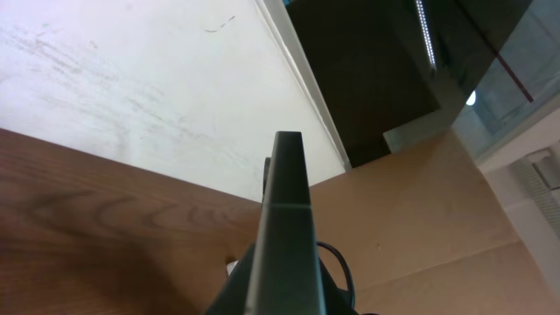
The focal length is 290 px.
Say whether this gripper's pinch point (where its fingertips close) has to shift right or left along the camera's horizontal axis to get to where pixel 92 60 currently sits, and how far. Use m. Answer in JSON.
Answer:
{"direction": "left", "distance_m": 0.206}

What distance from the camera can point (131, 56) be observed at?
318 mm

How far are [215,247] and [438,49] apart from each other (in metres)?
0.686

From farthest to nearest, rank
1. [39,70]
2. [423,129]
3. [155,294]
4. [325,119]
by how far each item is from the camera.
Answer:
[423,129], [325,119], [155,294], [39,70]

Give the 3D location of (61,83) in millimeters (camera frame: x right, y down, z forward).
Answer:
(-252, -85, 321)

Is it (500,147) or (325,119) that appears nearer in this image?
(325,119)

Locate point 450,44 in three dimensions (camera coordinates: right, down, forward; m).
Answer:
(0.356, -0.242, 0.598)

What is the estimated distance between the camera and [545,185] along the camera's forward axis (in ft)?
9.540

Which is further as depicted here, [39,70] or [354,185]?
[354,185]

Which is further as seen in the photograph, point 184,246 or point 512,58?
point 512,58

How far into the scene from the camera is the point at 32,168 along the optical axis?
0.368 metres

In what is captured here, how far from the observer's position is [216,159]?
2.112 feet

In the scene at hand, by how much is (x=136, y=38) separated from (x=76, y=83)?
0.319ft

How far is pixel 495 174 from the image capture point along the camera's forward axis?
3292mm

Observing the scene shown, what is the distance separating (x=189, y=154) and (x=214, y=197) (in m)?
0.259

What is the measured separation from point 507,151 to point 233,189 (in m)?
3.107

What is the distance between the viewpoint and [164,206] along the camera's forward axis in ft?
1.923

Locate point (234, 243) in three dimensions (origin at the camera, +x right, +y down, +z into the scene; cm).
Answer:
(-13.7, 24.3, 80.8)

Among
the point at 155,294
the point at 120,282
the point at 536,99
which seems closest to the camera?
the point at 120,282

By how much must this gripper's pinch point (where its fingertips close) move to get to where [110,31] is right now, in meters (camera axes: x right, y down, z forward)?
(-0.172, -0.161, 0.188)

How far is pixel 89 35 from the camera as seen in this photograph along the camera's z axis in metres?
0.279

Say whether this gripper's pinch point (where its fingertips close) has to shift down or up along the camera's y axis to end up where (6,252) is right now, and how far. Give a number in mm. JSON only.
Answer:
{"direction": "down", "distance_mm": 70}

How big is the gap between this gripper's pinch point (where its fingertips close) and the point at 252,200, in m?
0.996

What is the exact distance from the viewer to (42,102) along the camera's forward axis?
1.103 feet

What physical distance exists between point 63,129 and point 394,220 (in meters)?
0.971

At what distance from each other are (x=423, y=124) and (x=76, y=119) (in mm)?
972

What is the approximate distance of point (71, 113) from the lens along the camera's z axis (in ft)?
1.207
